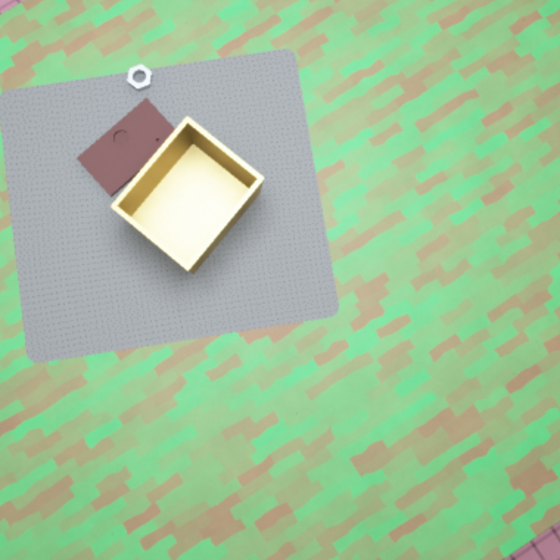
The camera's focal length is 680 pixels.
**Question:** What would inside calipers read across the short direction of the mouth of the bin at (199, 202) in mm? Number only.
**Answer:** 116

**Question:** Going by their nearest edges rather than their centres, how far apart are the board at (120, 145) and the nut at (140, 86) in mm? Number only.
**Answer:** 15

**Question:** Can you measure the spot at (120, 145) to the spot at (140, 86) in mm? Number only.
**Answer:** 91

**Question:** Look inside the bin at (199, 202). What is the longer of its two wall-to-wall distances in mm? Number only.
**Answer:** 140

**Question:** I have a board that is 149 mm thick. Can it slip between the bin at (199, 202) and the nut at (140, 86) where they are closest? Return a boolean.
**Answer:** False

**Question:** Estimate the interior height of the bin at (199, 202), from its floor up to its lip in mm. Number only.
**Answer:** 121

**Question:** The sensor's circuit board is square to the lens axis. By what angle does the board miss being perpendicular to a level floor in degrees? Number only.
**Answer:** 86

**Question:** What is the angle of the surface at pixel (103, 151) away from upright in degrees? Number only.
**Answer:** 90

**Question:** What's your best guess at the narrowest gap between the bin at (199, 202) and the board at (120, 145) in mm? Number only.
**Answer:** 16

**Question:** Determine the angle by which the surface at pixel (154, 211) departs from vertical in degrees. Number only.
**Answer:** 90

